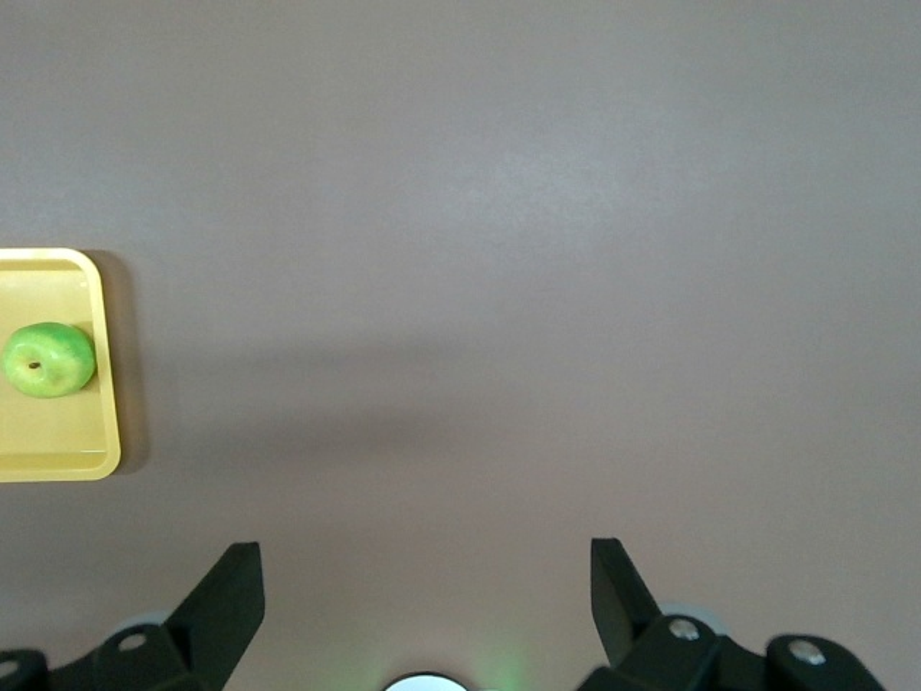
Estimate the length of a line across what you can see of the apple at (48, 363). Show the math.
Actual size ≈ 8.1 cm
Opposite edges: (48, 321), (48, 398)
Apparent size = 398 - 321 = 77 px
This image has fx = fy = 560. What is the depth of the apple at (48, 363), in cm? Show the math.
Distance from the camera = focal length * actual size / apparent size = 560 * 8.1 / 77 = 58.9 cm
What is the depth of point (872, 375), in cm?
65.3
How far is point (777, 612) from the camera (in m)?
0.706
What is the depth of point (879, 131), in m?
0.605
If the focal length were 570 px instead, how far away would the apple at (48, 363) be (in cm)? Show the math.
Distance from the camera = focal length * actual size / apparent size = 570 * 8.1 / 77 = 60.0 cm
